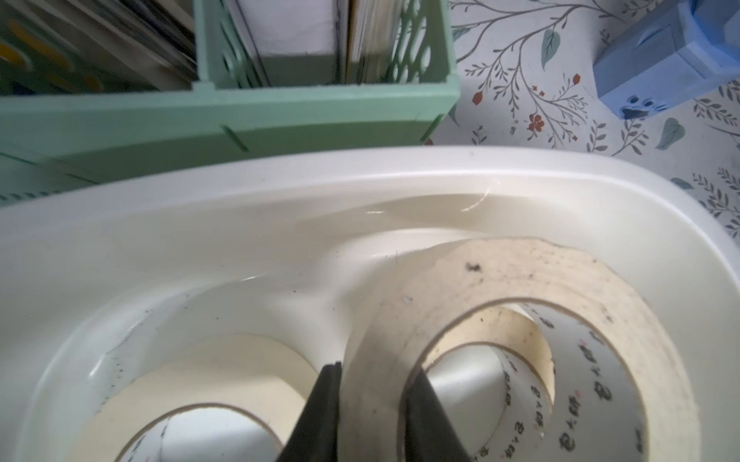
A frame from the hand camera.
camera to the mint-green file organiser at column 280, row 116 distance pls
88mm
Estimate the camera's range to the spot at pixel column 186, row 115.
82mm
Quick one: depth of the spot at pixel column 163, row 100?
77mm
